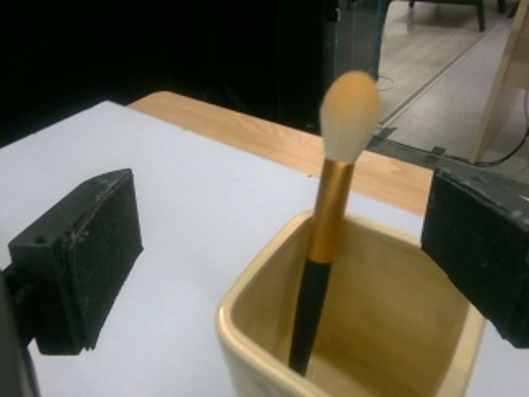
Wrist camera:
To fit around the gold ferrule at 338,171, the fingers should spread 0.5 in.
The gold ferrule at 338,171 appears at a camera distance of 5.9 in.
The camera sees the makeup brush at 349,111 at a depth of 5.6 in.
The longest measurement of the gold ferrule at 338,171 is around 1.8 in.
